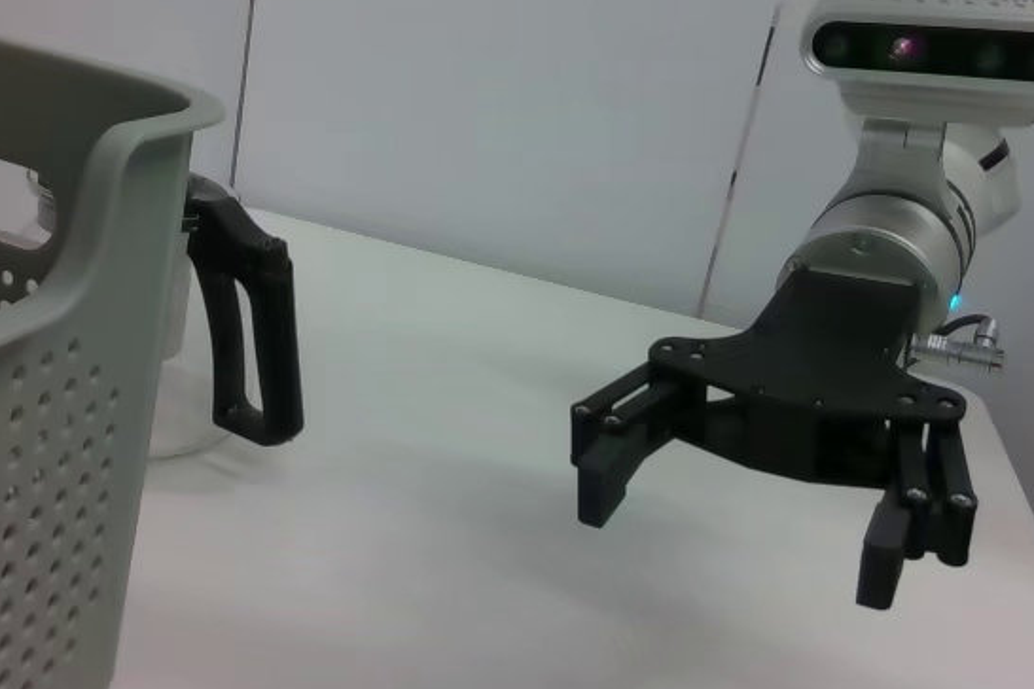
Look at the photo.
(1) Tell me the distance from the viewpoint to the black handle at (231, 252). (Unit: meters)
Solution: 0.485 m.
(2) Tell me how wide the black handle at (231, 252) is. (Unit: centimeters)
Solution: 4.0 cm.
